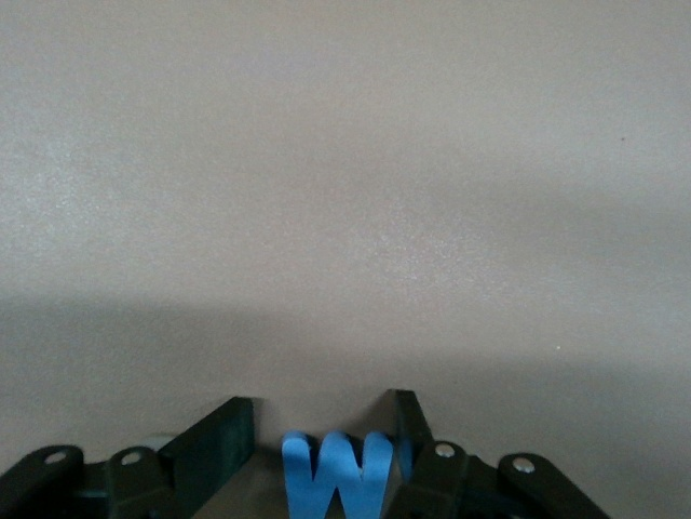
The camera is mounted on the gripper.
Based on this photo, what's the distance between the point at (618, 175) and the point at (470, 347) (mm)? They're about 96 millimeters apart.
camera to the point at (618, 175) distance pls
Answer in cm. The depth is 17 centimeters.
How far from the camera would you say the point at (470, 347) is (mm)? 159 millimeters from the camera.
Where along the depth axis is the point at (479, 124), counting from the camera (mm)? It's roughly 166 millimeters from the lens.
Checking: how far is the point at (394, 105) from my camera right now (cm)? It's roughly 16 centimeters from the lens.
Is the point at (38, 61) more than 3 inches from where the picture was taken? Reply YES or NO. YES
